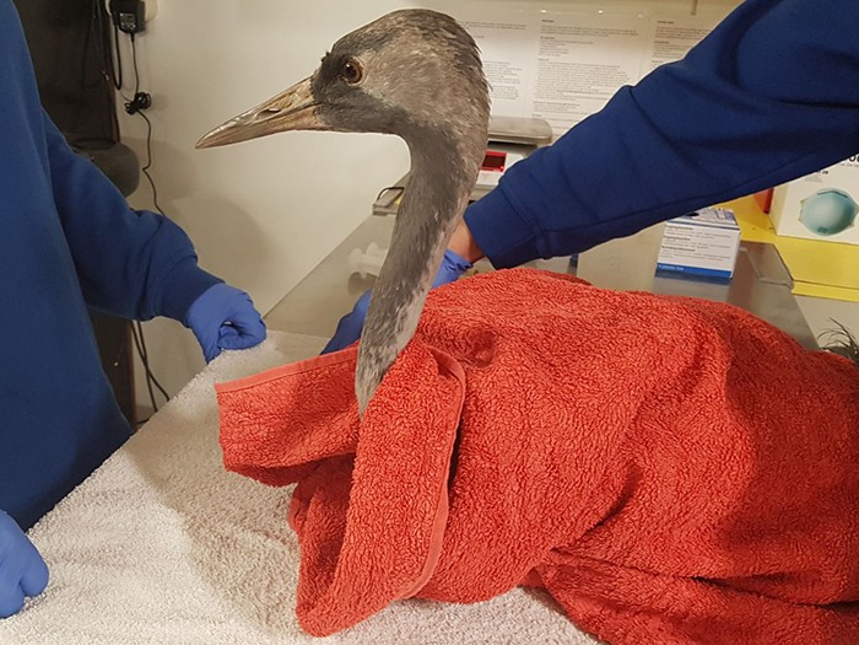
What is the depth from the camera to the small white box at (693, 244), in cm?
120.2
